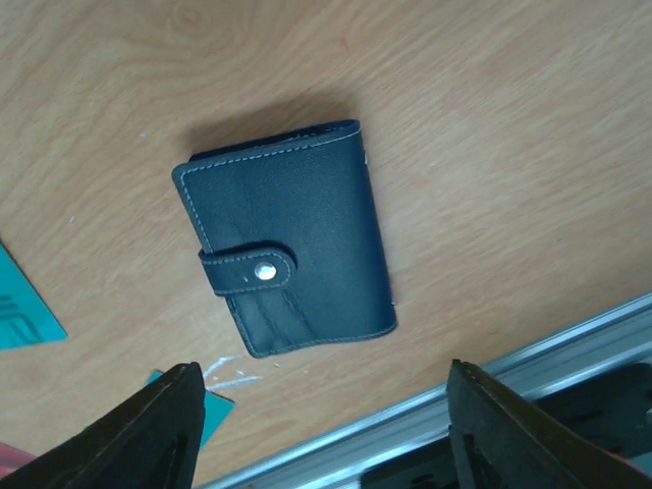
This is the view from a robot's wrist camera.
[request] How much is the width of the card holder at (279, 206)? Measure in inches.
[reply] 3.1 inches wide.
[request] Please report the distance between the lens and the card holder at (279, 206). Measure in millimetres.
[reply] That's 162 millimetres.
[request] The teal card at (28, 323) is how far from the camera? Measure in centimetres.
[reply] About 21.7 centimetres from the camera.
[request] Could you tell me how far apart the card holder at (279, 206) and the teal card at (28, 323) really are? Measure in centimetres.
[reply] Straight line: 16.5 centimetres.
